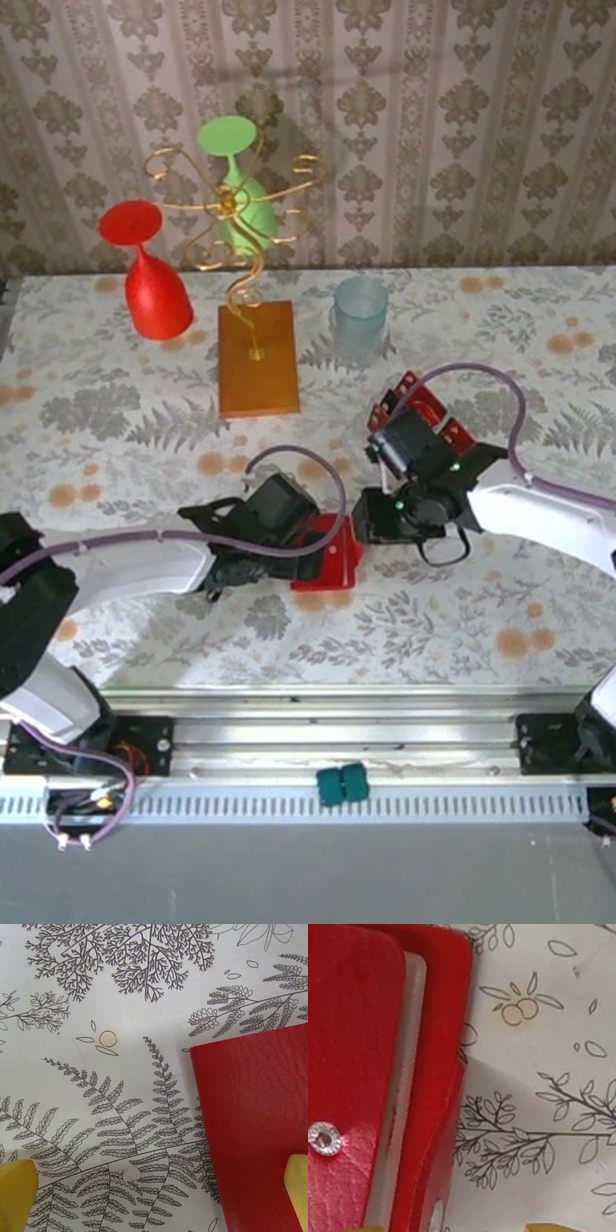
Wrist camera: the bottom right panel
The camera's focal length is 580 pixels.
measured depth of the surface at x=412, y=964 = 5.1 in.
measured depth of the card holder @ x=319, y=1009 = 5.4 in.
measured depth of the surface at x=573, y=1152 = 5.4 in.
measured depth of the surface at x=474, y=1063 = 5.6 in.
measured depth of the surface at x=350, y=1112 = 5.5 in.
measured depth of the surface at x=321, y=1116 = 5.6 in.
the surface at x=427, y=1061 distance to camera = 5.5 in.
